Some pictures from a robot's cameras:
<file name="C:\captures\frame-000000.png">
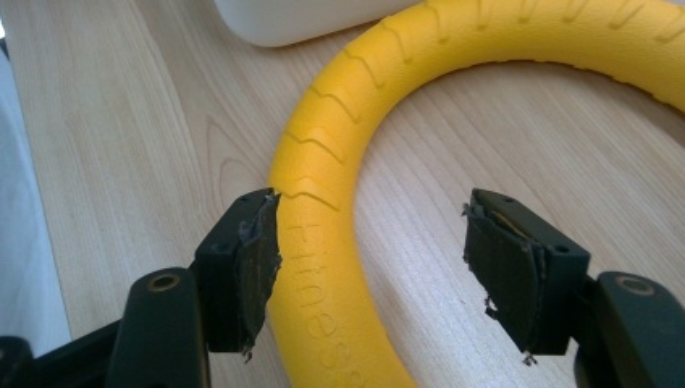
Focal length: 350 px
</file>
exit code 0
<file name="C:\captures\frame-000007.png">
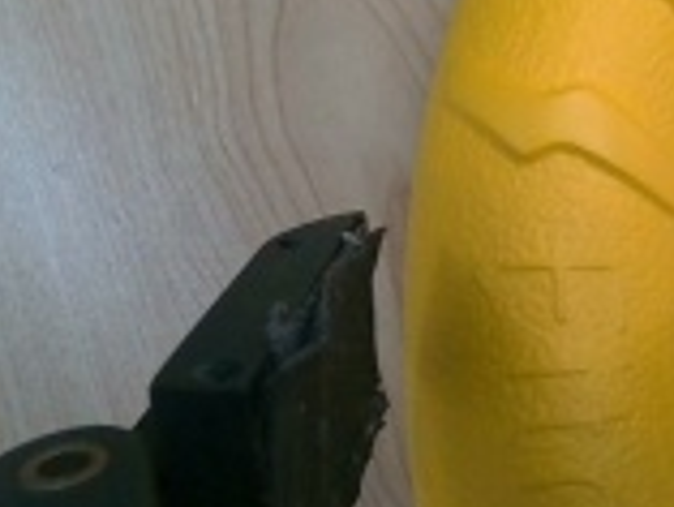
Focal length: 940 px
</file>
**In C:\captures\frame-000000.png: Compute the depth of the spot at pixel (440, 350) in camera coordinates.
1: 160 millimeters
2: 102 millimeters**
1: 160 millimeters

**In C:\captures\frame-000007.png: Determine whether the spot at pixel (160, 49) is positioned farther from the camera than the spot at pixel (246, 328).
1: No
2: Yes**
2: Yes

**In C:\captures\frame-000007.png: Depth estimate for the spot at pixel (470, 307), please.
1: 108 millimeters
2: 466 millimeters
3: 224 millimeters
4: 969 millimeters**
1: 108 millimeters

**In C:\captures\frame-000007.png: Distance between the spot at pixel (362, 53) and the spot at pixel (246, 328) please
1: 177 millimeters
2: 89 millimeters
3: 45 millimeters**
2: 89 millimeters

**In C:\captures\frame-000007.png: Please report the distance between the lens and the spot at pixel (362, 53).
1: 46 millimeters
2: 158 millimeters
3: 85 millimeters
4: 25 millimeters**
2: 158 millimeters

